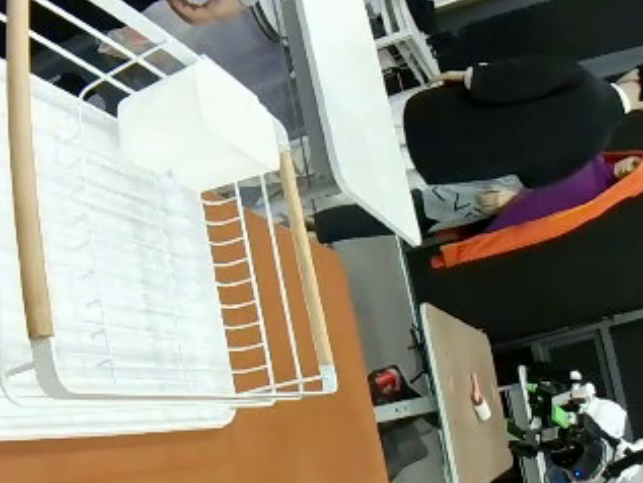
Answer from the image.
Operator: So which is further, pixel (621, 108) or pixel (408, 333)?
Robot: pixel (408, 333)
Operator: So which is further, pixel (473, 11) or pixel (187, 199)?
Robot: pixel (473, 11)
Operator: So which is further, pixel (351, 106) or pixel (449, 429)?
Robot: pixel (449, 429)
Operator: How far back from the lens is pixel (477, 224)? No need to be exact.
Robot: around 3.3 meters
